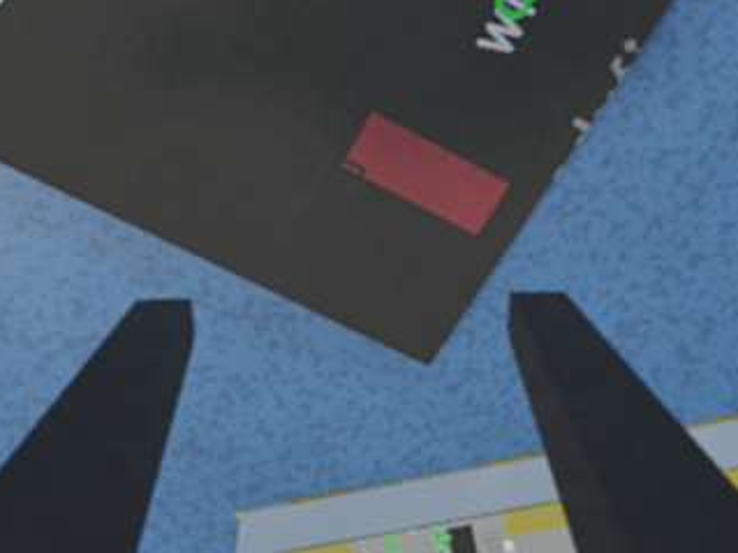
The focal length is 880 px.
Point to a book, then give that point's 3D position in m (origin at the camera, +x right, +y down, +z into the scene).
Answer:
(230,24), at (-0.034, -0.062, 0.214)

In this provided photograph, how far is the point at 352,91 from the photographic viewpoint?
8.75 inches

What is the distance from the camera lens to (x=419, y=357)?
0.839ft

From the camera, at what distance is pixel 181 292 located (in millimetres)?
256

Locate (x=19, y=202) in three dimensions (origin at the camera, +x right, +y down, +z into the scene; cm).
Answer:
(-9.8, -2.1, 24.3)

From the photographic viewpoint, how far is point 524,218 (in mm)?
238

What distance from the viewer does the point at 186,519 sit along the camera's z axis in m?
0.29

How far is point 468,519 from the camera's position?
26.2 cm

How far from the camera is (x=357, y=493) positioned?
0.938 feet

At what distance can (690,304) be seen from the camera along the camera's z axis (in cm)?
26.2
